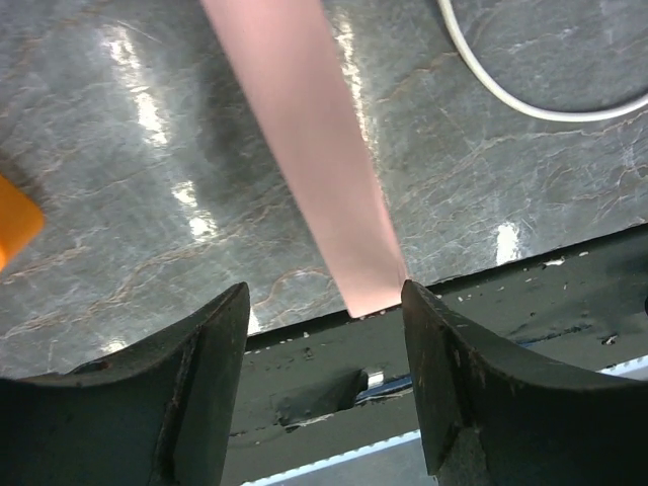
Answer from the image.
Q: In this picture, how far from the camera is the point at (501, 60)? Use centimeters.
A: 16 centimeters
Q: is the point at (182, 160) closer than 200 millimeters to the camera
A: Yes
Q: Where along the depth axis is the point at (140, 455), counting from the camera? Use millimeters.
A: 66 millimeters
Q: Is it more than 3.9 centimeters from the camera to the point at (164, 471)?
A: Yes
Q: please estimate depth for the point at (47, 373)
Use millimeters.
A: 200 millimeters
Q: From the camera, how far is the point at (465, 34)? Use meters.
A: 0.16 meters
